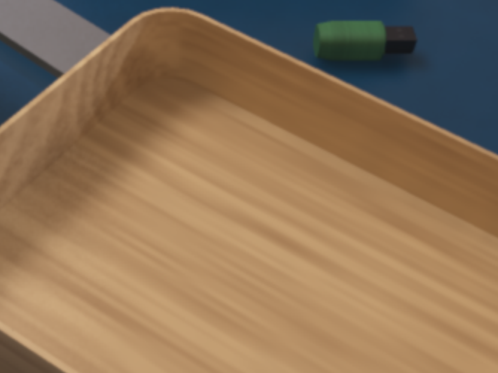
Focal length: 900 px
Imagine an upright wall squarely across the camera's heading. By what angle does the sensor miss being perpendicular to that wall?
approx. 43°

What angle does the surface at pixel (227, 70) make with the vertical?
approx. 0°

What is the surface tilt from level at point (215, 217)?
approx. 0°

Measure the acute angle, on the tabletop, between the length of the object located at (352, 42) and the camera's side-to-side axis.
approx. 6°

